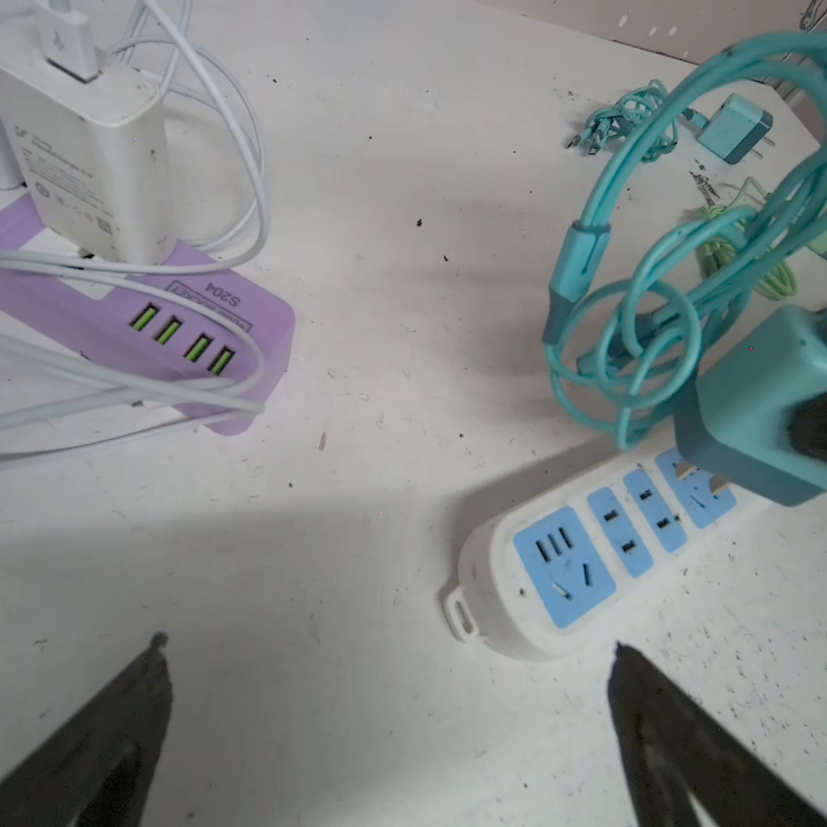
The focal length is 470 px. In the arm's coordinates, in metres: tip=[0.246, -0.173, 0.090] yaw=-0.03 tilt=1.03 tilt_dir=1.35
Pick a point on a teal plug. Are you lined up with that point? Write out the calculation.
Teal plug: pixel (752, 415)
Where the gripper would land if lowered vertically: (314, 678)
Offset right in the picture ≈ 0.097 m
Offset up in the picture ≈ 0.057 m
Picture right, in the arm's axes = (cos(yaw), sin(yaw)) = (cos(-0.03), sin(-0.03)) = (1.000, -0.030)
Picture up, in the arm's axes = (-sin(yaw), cos(yaw)) = (0.030, 1.000)
Move = offset right × picture right + offset up × picture up = 0.097 × (1.000, -0.030) + 0.057 × (0.030, 1.000) = (0.099, 0.054) m
New position = tip + move = (0.246, -0.173) + (0.099, 0.054) = (0.345, -0.119) m
Length of the move = √(0.099² + 0.054²) = 0.113 m
Lined up (within 0.02 m)? 0.113 ≥ 0.02, so no
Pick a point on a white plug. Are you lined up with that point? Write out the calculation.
White plug: pixel (85, 144)
Where the gripper would land if lowered vertically: (314, 678)
Offset right in the picture ≈ -0.091 m
Offset up in the picture ≈ 0.122 m
Picture right, in the arm's axes = (cos(yaw), sin(yaw)) = (cos(-0.03), sin(-0.03)) = (1.000, -0.030)
Picture up, in the arm's axes = (-sin(yaw), cos(yaw)) = (0.030, 1.000)
Move = offset right × picture right + offset up × picture up = -0.091 × (1.000, -0.030) + 0.122 × (0.030, 1.000) = (-0.087, 0.125) m
New position = tip + move = (0.246, -0.173) + (-0.087, 0.125) = (0.159, -0.048) m
Length of the move = √((-0.087)² + 0.125²) = 0.152 m
Lined up (within 0.02 m)? 0.152 ≥ 0.02, so no
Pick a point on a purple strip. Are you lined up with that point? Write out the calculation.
Purple strip: pixel (194, 322)
Where the gripper would land if lowered vertically: (314, 678)
Offset right in the picture ≈ -0.059 m
Offset up in the picture ≈ 0.108 m
Picture right, in the arm's axes = (cos(yaw), sin(yaw)) = (cos(-0.03), sin(-0.03)) = (1.000, -0.030)
Picture up, in the arm's axes = (-sin(yaw), cos(yaw)) = (0.030, 1.000)
Move = offset right × picture right + offset up × picture up = -0.059 × (1.000, -0.030) + 0.108 × (0.030, 1.000) = (-0.056, 0.110) m
New position = tip + move = (0.246, -0.173) + (-0.056, 0.110) = (0.190, -0.063) m
Length of the move = √((-0.056)² + 0.110²) = 0.123 m
Lined up (within 0.02 m)? 0.123 ≥ 0.02, so no
